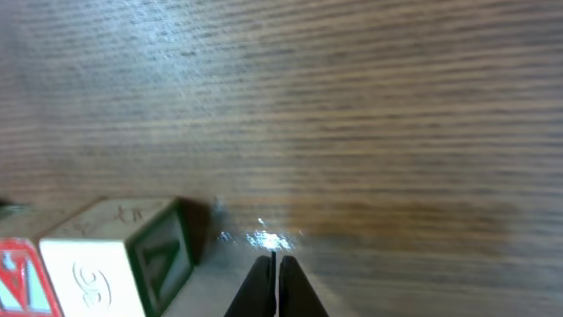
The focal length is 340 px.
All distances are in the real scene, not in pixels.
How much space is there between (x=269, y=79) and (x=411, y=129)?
4.1 centimetres

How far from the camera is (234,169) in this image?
107 mm

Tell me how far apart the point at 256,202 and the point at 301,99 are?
0.04 metres

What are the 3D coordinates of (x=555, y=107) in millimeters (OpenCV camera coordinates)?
(66, -12, 82)

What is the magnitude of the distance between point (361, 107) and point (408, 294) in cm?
6.0

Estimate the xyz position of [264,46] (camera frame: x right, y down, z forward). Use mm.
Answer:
(-5, -31, 93)

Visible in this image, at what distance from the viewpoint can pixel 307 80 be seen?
3.65 inches

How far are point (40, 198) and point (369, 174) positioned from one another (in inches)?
4.87

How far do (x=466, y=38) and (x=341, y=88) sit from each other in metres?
0.03

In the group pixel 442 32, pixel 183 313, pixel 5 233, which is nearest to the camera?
pixel 442 32

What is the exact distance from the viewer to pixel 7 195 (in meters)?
0.13

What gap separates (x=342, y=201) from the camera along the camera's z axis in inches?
3.99

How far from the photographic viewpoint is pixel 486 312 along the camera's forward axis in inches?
4.02

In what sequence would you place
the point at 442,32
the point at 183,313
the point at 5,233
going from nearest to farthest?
the point at 442,32 → the point at 5,233 → the point at 183,313

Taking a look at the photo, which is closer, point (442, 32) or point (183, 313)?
point (442, 32)

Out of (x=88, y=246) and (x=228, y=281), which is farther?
(x=228, y=281)

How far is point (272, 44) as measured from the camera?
0.09 m

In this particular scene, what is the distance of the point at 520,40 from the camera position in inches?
3.12

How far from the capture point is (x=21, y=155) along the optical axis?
0.411 feet

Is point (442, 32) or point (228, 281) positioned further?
point (228, 281)

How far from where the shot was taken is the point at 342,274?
0.11 m

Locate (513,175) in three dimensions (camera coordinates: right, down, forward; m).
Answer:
(0.060, 0.004, 0.088)
